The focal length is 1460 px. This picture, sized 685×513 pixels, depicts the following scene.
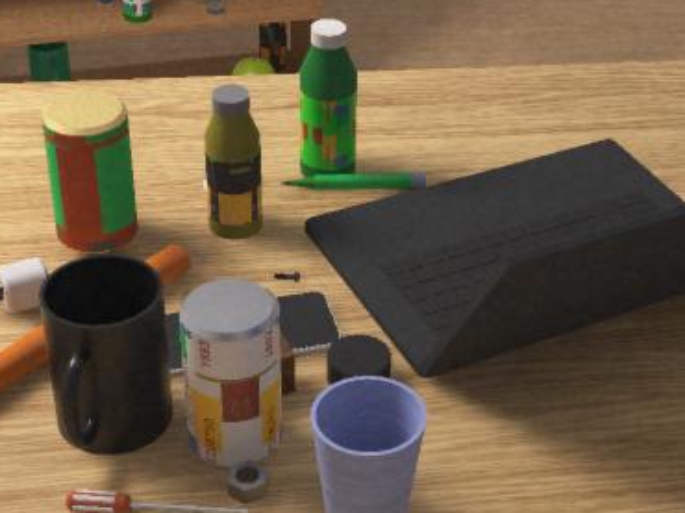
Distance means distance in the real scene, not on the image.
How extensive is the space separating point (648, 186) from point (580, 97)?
7.11 inches

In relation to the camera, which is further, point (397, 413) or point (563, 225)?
point (563, 225)

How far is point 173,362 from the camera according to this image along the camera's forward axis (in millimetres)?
1108

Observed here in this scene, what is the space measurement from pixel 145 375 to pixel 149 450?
0.211 ft

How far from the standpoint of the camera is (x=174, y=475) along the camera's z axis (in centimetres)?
102.5

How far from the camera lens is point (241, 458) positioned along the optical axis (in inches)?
40.18

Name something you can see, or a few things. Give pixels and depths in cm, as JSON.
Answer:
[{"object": "marker", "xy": [360, 182], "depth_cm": 130.0}, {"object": "can", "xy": [232, 371], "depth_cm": 97.2}, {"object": "cup", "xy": [367, 478], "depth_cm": 91.8}, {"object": "screwdriver", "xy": [124, 504], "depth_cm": 98.6}]

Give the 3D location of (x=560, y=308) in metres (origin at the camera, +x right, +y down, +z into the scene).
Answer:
(0.161, 0.039, 1.073)

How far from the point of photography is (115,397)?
39.75 inches

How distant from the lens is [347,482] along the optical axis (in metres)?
0.925

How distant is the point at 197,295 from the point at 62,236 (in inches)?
10.82

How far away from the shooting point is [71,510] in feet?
3.251

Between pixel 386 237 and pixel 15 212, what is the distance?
1.043 feet

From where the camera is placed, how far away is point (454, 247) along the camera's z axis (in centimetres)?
121.9

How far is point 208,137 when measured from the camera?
3.937 ft

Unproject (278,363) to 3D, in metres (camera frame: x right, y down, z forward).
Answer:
(-0.043, 0.073, 1.001)
